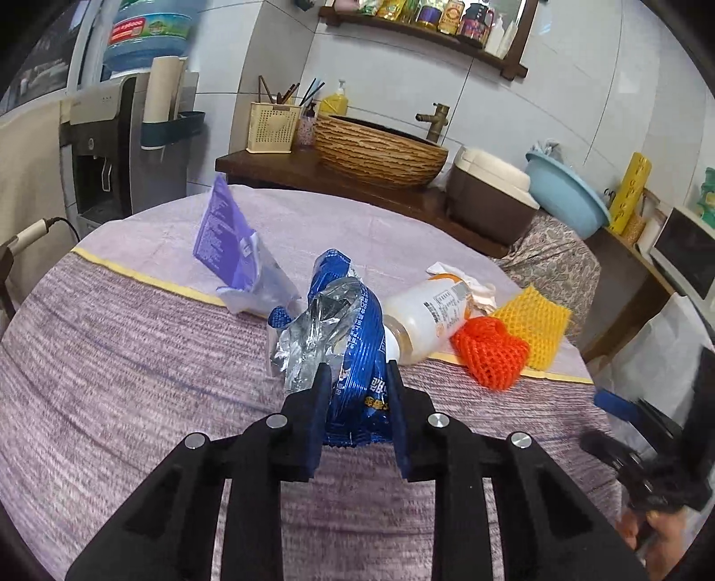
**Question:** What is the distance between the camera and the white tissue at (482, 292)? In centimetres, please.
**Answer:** 32.5 cm

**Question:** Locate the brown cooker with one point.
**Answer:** (491, 201)

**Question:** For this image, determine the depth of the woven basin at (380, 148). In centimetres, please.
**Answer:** 56.1 cm

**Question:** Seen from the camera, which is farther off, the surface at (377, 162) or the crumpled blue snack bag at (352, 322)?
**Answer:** the surface at (377, 162)

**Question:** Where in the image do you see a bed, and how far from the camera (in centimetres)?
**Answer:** I don't see the bed anywhere in the frame.

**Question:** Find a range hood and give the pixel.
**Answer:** I don't see a range hood.

